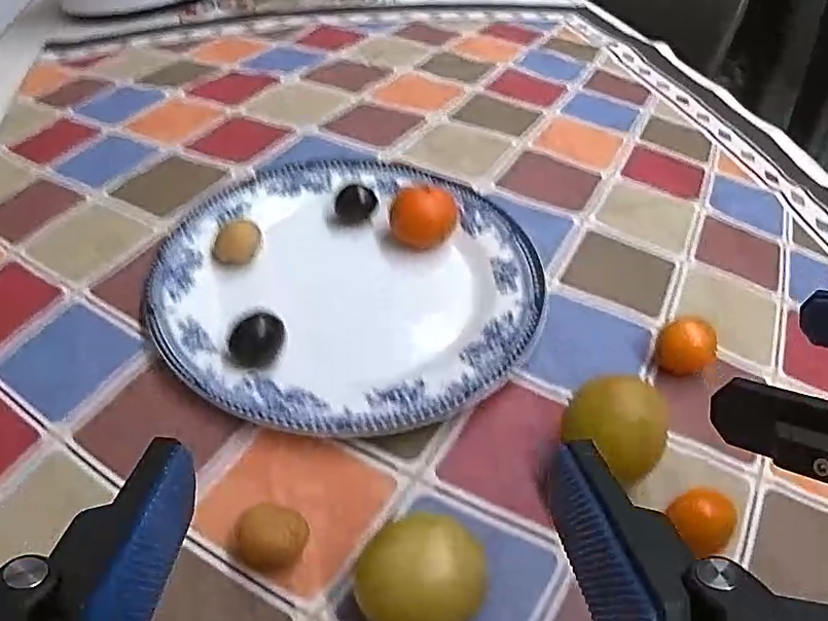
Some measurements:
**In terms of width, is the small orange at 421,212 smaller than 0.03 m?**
No.

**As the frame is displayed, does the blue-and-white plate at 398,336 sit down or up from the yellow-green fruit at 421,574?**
up

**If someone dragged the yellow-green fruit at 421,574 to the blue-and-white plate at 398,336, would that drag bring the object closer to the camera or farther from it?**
farther

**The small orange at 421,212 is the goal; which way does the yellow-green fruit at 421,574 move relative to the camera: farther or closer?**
farther

